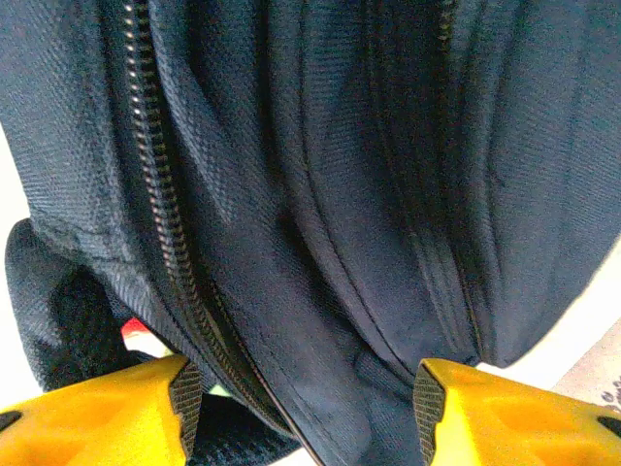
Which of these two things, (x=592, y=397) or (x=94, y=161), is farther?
(x=592, y=397)

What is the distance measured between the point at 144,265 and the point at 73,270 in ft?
0.052

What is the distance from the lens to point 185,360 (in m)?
0.086

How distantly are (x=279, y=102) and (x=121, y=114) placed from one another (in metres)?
0.031

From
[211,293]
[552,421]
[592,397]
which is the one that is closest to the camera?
[552,421]

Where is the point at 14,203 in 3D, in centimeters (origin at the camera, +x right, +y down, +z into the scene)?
(-9.5, -1.1, 12.3)

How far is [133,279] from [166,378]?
0.070 feet

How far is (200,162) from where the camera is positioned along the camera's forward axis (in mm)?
72

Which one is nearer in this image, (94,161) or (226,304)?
(94,161)

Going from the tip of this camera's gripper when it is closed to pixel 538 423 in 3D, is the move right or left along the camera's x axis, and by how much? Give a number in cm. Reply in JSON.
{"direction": "right", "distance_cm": 4.1}

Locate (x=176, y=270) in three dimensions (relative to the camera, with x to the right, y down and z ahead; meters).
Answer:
(-0.026, 0.007, 0.078)

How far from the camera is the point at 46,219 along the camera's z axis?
0.074m

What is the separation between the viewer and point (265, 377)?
3.94 inches

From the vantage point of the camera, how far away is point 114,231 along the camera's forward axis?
7.1cm

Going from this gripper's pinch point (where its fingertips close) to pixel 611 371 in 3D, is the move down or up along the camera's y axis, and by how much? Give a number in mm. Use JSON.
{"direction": "down", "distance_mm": 171}

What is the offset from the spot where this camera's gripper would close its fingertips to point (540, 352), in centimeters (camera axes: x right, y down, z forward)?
(28.4, 10.6, 36.0)

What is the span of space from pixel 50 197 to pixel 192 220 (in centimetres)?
2.6

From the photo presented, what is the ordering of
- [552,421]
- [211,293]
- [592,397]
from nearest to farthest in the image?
[552,421] < [211,293] < [592,397]

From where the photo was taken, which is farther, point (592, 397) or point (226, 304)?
point (592, 397)

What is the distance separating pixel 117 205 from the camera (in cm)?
6.9

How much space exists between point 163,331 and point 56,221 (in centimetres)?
3.1

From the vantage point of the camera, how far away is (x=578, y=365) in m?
0.604

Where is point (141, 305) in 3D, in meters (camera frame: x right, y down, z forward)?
(-0.033, 0.014, 0.078)

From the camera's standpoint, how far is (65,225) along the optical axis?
0.073 meters

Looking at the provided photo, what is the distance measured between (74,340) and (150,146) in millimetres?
44

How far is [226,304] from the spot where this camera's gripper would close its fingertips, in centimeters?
2.7

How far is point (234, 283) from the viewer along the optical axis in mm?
87
